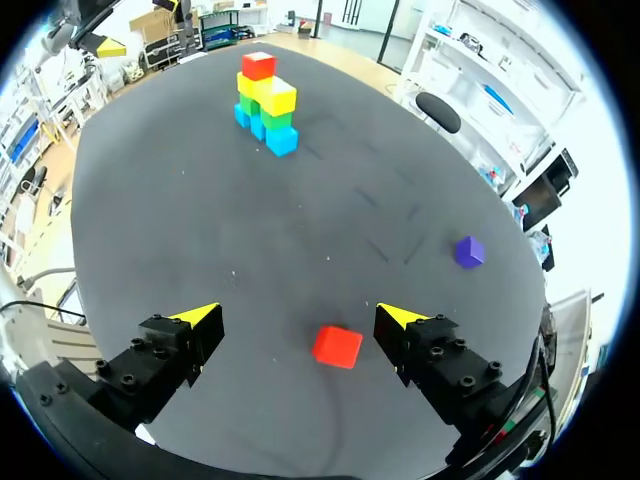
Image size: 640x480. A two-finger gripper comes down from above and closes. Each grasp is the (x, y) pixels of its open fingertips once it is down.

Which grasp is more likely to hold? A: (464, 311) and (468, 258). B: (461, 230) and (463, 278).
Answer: B

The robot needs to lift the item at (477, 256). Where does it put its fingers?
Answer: [[466, 233], [466, 281]]

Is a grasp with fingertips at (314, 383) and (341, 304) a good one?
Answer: Yes

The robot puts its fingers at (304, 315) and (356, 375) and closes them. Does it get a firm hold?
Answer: Yes

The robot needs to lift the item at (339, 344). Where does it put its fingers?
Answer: [[304, 336], [360, 352]]

